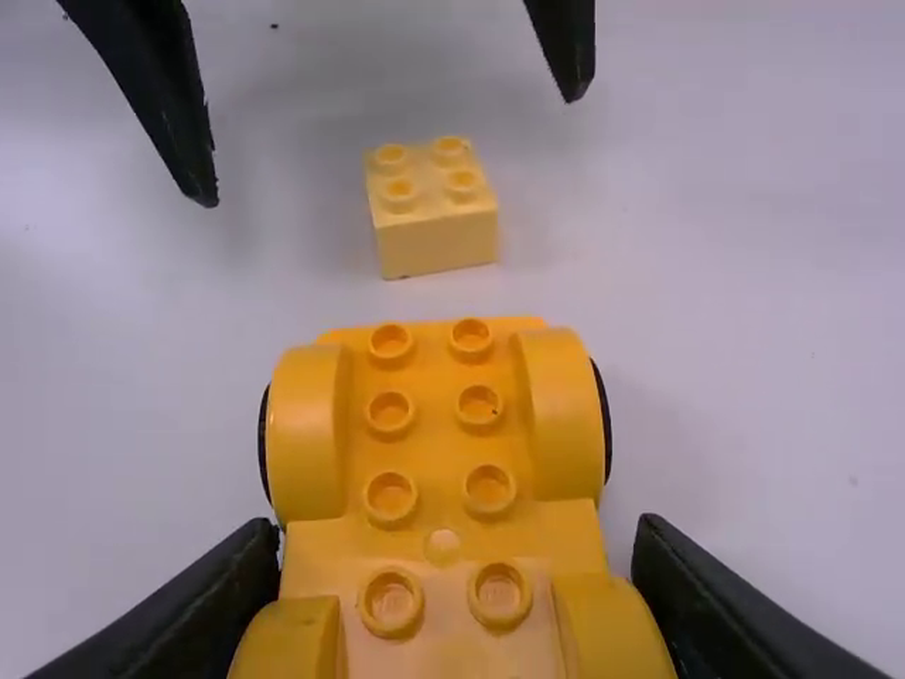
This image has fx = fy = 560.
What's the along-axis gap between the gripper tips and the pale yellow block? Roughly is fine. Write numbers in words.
seven centimetres
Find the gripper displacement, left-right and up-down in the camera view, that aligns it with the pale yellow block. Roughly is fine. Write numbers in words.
left by one centimetre; up by three centimetres
